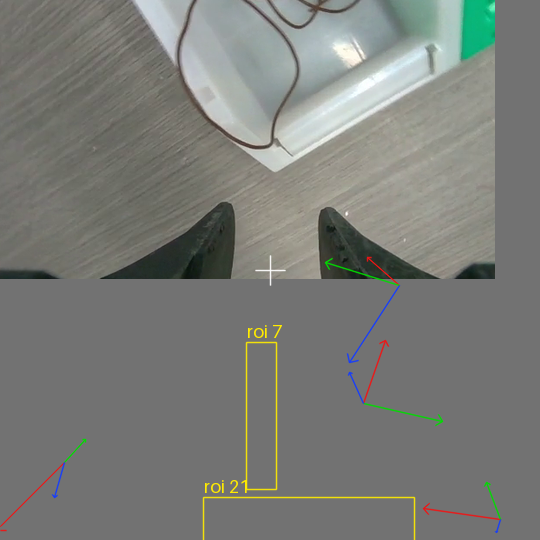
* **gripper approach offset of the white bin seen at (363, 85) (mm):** 75
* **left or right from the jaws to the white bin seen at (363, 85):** right
